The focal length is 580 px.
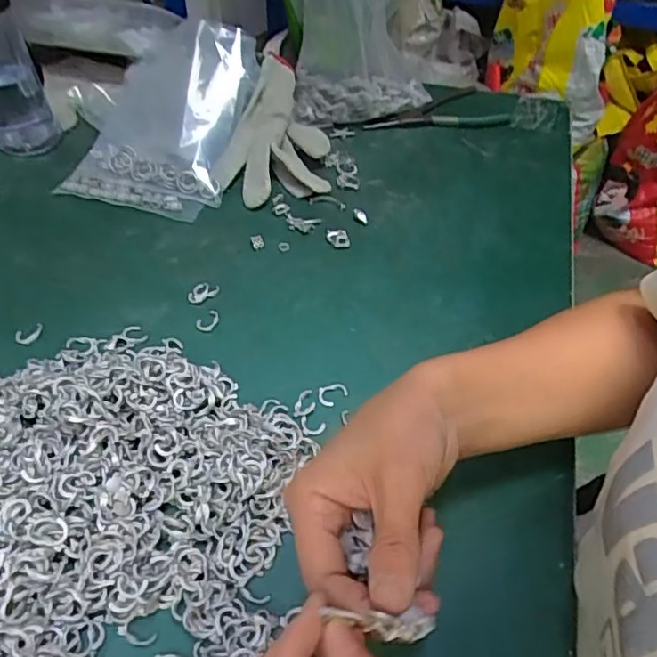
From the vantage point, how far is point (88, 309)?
0.48m

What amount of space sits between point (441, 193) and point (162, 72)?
346 mm

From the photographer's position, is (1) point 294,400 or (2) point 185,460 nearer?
(2) point 185,460

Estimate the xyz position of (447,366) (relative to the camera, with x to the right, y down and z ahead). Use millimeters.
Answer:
(61, 19, 299)

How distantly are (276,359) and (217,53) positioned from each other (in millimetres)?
365

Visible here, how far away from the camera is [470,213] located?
58.0cm

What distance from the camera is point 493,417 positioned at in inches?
11.93

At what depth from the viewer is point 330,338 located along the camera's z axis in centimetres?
46.7

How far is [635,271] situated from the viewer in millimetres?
1649

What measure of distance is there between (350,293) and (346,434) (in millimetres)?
249

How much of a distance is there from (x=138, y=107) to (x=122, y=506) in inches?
19.35

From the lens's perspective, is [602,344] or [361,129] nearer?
[602,344]

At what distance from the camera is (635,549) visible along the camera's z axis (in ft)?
0.69

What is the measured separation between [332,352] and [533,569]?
204mm

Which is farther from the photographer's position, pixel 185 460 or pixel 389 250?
pixel 389 250

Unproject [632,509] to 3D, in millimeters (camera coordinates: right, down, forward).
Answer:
(113, 67, 217)

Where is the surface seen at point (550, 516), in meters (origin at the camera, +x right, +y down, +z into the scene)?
(0.141, 0.120, 0.372)

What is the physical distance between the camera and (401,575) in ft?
0.72

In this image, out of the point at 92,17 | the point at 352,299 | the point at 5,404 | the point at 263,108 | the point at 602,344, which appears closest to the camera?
the point at 602,344

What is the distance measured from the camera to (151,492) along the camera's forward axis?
366mm

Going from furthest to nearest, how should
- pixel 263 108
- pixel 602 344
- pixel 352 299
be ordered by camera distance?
pixel 263 108 → pixel 352 299 → pixel 602 344

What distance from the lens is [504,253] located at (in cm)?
53.4

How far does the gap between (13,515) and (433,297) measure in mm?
341
